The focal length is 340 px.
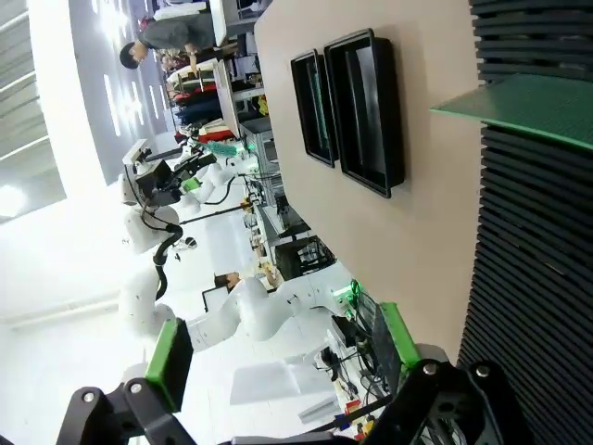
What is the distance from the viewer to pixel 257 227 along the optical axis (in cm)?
279.9

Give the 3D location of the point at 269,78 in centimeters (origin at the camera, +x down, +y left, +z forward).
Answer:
(-43.1, 8.2, 89.4)

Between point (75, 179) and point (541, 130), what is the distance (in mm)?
4535

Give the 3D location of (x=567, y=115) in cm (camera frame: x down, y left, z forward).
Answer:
(-4.6, -11.0, 9.9)

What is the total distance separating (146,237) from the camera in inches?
28.97

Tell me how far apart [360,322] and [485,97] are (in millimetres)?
1010

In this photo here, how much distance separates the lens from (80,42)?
313.2cm

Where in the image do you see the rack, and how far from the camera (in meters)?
(537, 233), 0.185 meters

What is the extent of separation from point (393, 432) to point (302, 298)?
98.9cm

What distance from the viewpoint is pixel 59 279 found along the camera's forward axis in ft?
12.621

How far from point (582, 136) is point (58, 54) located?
452.7cm

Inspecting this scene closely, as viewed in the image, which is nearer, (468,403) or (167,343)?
(468,403)

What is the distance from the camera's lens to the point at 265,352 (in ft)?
10.350

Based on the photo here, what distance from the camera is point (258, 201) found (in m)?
2.980

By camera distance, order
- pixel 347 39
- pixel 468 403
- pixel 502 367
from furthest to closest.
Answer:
1. pixel 347 39
2. pixel 502 367
3. pixel 468 403

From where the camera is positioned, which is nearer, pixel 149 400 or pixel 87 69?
pixel 149 400

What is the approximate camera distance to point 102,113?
3880 millimetres

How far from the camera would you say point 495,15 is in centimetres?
16.1
